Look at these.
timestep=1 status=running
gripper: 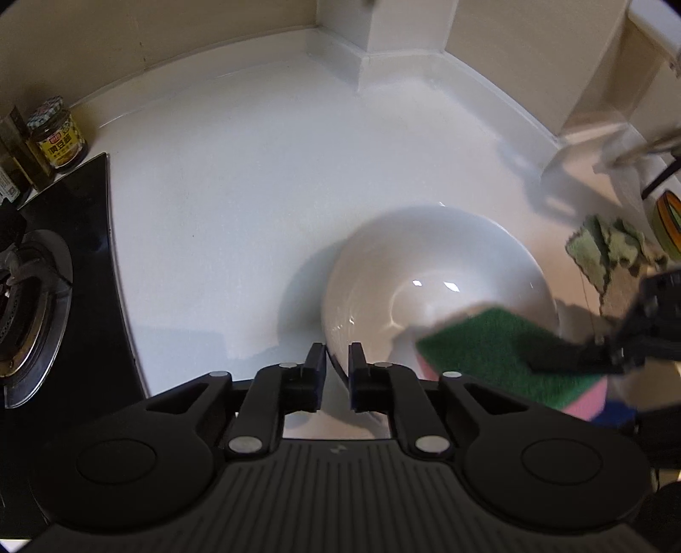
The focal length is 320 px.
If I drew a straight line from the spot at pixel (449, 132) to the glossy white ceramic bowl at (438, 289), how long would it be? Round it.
Roughly 26 centimetres.
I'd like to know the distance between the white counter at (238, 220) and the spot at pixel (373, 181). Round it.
Roughly 14 centimetres.
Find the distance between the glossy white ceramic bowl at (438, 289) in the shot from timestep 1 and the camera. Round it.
Roughly 20 centimetres.
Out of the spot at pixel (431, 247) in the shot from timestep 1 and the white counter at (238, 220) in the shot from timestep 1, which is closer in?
The spot at pixel (431, 247) in the shot from timestep 1.
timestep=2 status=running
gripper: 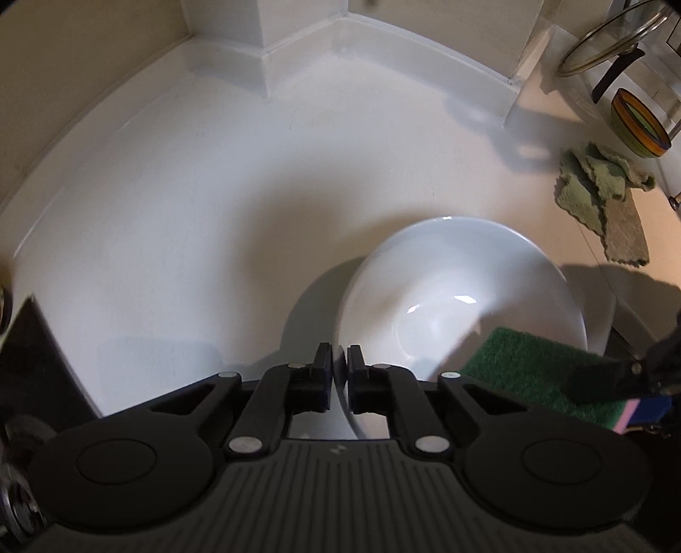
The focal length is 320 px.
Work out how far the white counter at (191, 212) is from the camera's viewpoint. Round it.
Roughly 25 centimetres.
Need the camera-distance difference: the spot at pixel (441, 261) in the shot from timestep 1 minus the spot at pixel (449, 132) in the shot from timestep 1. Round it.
Roughly -16 centimetres.
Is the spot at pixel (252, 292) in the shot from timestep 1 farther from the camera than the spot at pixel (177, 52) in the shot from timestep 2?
Nope.
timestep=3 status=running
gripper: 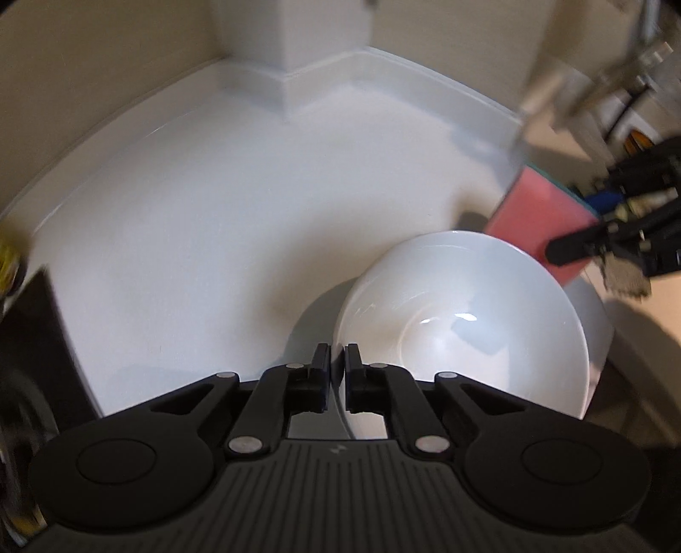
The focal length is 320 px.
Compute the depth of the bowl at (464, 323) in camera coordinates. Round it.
Roughly 20 centimetres.
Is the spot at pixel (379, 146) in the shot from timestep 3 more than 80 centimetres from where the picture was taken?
Nope.
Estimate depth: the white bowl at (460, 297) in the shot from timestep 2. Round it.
Roughly 20 centimetres.
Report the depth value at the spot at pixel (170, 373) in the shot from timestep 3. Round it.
Roughly 21 centimetres.
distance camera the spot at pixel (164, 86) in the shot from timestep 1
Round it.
Roughly 35 centimetres.
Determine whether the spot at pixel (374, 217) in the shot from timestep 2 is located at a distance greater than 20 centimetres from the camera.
Yep.
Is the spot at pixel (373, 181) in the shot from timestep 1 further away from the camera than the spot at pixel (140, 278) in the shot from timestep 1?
Yep.
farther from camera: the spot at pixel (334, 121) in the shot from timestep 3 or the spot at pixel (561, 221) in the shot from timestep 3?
The spot at pixel (334, 121) in the shot from timestep 3.
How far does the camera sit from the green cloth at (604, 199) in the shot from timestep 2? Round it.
Roughly 26 centimetres.
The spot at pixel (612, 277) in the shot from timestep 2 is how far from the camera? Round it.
Roughly 24 centimetres.
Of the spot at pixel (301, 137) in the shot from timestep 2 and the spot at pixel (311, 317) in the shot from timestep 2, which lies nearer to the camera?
The spot at pixel (311, 317) in the shot from timestep 2.
